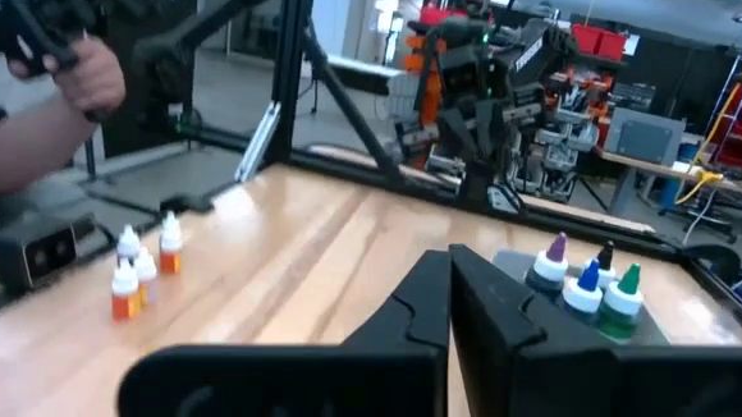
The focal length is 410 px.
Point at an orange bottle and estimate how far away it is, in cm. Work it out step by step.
Pixel: (126, 280)
Edge pixels: (126, 259), (126, 319)
Size in the image = 319 - 259 = 60 px
Physical size ≈ 4.9 cm
Distance from the camera = focal length · physical size / size in the image = 410 · 4.9 / 60 = 33.5 cm
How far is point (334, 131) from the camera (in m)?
3.814
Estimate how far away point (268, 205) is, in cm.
58.2
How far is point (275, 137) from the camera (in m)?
0.723
